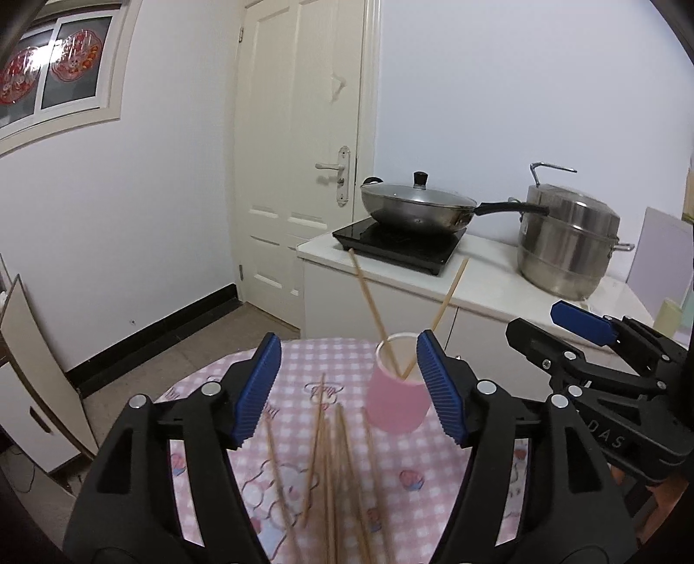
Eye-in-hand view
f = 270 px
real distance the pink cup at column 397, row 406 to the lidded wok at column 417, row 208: 0.430 m
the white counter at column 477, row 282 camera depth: 0.541 m
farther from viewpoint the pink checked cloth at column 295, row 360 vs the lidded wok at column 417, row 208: the lidded wok
